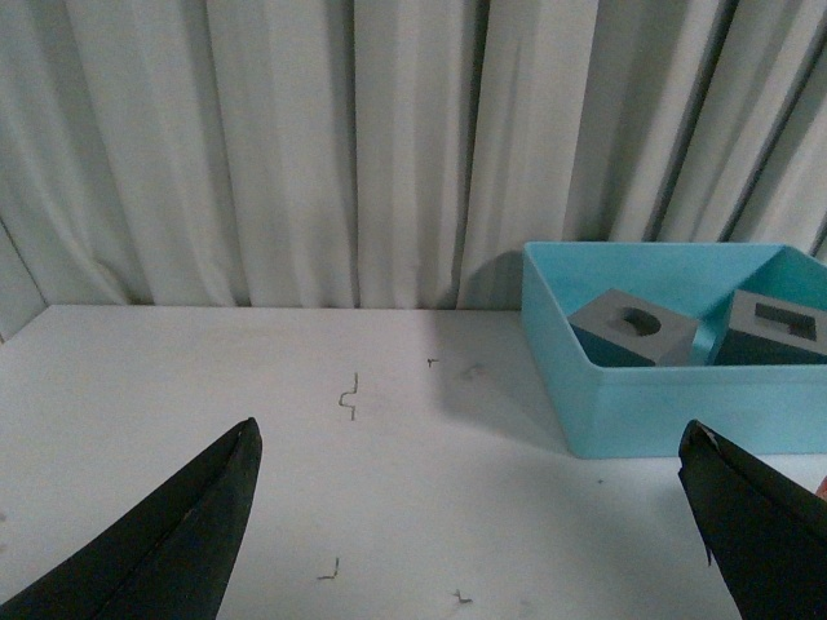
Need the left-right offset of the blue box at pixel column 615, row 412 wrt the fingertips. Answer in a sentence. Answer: The horizontal offset in the image from the tool tip to the blue box at pixel column 615, row 412 is 15 cm right.
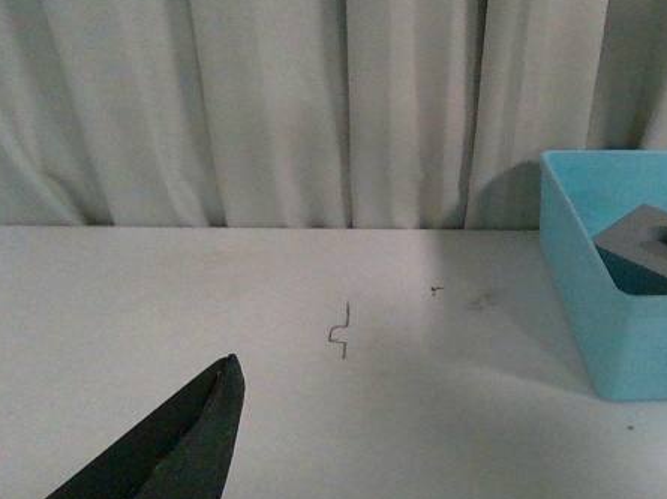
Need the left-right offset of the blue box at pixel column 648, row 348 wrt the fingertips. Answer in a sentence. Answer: The horizontal offset in the image from the tool tip to the blue box at pixel column 648, row 348 is 15 cm right.
